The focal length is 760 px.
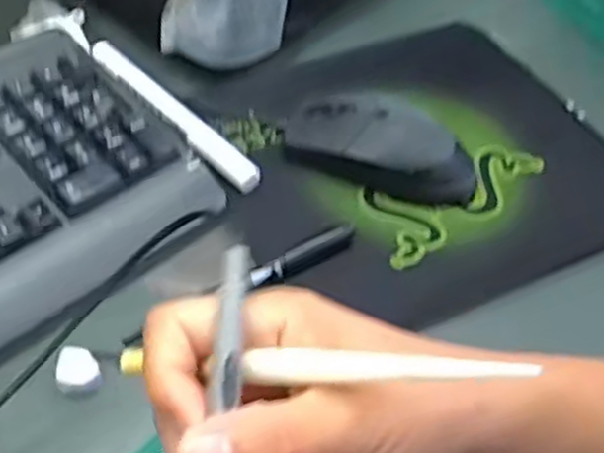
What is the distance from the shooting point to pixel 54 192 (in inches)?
15.06

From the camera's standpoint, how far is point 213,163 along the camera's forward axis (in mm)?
444

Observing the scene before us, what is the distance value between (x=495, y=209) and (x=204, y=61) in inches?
7.95

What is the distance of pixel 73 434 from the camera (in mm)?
334

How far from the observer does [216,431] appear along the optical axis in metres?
0.21

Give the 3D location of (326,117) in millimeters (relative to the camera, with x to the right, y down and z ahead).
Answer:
(11, -63, 459)

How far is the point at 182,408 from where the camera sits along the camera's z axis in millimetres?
225

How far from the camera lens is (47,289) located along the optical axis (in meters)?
0.36

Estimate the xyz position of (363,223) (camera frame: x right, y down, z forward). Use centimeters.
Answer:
(3.2, -0.1, 44.1)

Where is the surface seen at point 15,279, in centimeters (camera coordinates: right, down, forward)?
(-14.1, 2.6, 35.7)

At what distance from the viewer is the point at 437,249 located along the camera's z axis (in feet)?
1.45

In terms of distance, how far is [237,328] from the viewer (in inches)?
9.37

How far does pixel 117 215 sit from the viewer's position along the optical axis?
397mm

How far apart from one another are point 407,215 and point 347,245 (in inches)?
1.72
